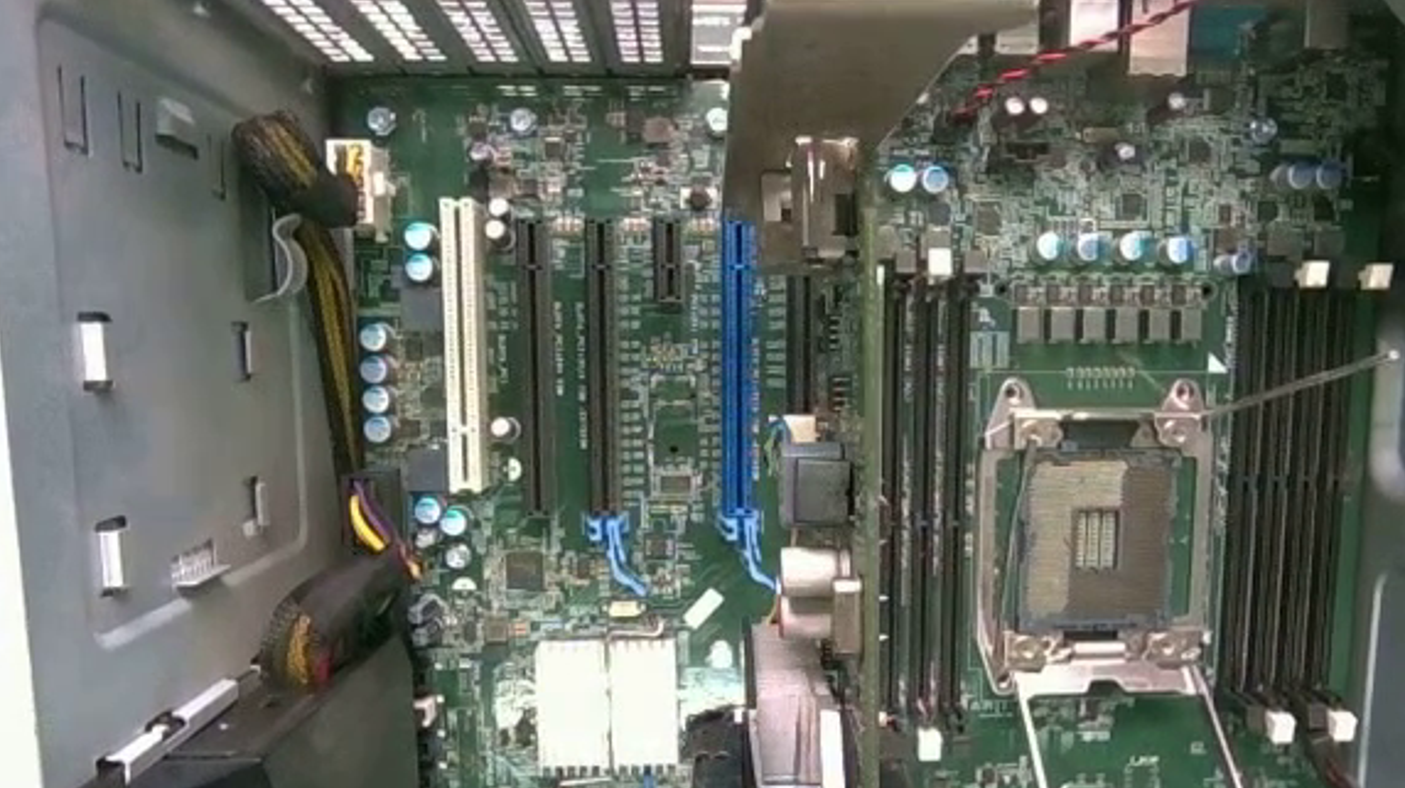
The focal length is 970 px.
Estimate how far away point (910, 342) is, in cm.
29.9
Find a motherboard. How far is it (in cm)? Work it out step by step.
Location: (634, 430)
Edges: (373, 459), (1362, 448)
Apparent size = √((1362 - 373)² + (459 - 448)²) = 989 px
Real size ≈ 31.6 cm
Depth = focal length · real size / apparent size = 970 · 31.6 / 989 = 31.0 cm
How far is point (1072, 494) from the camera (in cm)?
30.7
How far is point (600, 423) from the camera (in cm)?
29.6
